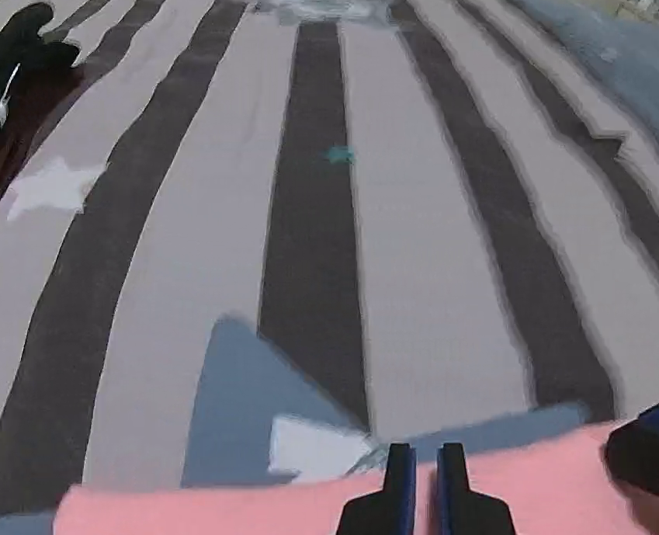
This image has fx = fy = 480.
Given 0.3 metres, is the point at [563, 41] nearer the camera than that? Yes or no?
no
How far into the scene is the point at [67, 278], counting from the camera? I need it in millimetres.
around 193 millimetres
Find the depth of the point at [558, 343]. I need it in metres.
around 0.183 metres
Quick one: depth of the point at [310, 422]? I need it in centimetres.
around 15.6 centimetres
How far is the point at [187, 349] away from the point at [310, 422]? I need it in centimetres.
around 5.5 centimetres
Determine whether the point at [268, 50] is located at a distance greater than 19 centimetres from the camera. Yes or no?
yes
